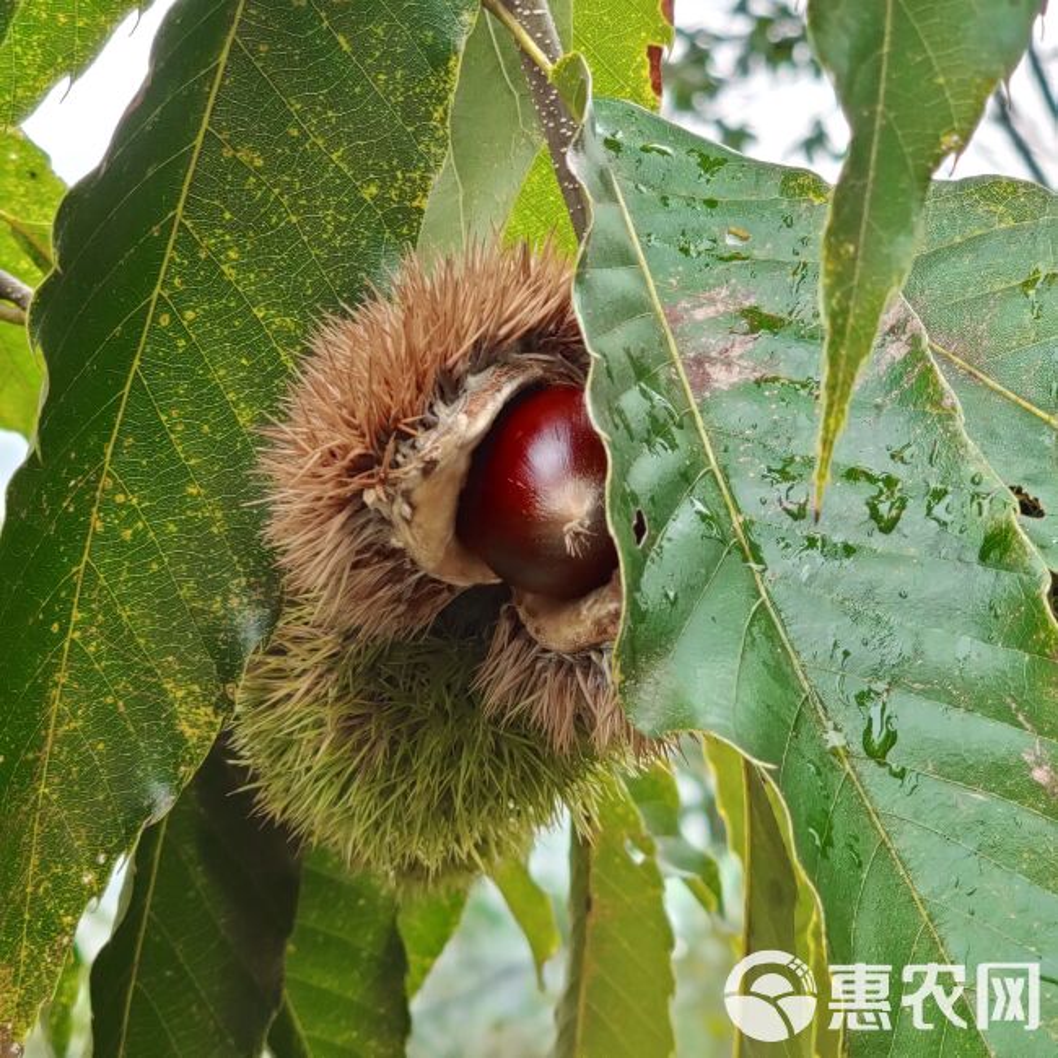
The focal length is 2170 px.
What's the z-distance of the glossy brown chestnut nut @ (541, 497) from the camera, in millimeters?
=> 268mm.
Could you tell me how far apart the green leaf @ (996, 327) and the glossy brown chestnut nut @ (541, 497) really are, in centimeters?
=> 10cm.
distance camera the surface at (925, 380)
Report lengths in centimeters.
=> 26cm.
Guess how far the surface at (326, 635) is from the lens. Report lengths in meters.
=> 0.30m.
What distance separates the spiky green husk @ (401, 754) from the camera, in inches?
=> 12in.
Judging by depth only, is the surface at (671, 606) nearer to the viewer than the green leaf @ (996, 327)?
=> Yep.
